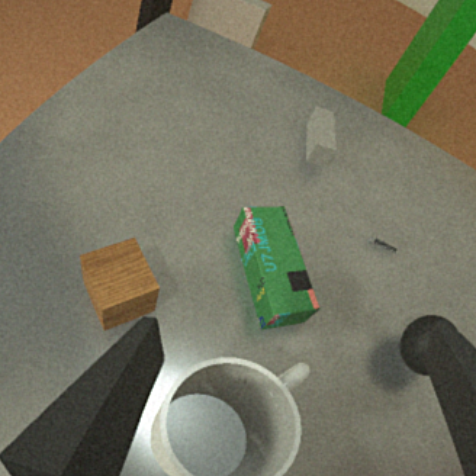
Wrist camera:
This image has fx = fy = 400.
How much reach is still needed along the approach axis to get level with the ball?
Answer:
6.5in.
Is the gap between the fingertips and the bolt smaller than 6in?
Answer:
No.
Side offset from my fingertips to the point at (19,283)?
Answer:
8.3in left.
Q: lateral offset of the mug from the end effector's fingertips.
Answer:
1.9in left.
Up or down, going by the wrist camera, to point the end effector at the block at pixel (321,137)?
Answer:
Up.
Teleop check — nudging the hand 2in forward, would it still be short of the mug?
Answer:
Yes.
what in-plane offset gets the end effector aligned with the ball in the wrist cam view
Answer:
4.1in right and 5.0in down.
